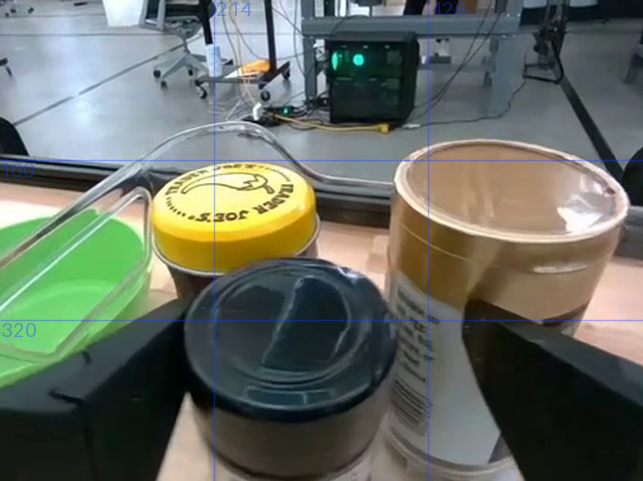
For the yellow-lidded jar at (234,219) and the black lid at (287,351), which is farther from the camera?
The yellow-lidded jar.

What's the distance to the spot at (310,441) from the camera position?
0.08 m.

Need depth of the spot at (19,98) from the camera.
3.43 m.

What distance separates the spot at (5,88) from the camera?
3.65 m.

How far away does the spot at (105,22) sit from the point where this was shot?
5.35 m.

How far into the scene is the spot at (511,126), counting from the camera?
2.70 m.

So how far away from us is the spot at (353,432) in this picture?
0.08 m.

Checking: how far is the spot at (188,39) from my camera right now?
3.79 m.

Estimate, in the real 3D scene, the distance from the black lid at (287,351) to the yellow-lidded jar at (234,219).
0.04 m.

